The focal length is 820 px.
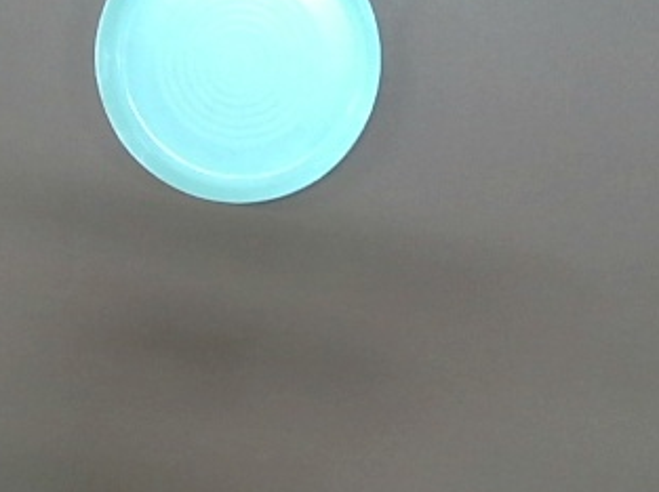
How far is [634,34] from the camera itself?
1.774ft

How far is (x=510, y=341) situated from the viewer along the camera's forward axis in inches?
23.10

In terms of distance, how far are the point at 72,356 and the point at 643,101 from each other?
16.90 inches

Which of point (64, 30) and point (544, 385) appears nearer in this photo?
point (64, 30)

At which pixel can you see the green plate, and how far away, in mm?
(238, 57), 533 mm

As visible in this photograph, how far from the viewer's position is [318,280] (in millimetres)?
571

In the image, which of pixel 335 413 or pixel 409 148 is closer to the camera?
pixel 409 148

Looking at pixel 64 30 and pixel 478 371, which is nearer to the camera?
pixel 64 30

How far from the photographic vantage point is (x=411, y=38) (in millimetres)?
535

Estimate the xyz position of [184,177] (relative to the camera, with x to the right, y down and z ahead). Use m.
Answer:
(-0.098, -0.046, 0.544)

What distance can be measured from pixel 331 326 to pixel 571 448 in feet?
0.646

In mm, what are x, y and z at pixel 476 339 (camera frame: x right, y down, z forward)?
(102, 65, 585)

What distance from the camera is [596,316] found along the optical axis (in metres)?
0.585

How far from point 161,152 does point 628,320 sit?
34.4cm

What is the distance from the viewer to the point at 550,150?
1.826 feet

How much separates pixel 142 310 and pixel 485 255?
24.2cm

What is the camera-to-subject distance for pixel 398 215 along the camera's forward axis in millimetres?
563

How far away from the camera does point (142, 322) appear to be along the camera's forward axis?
1.878 ft
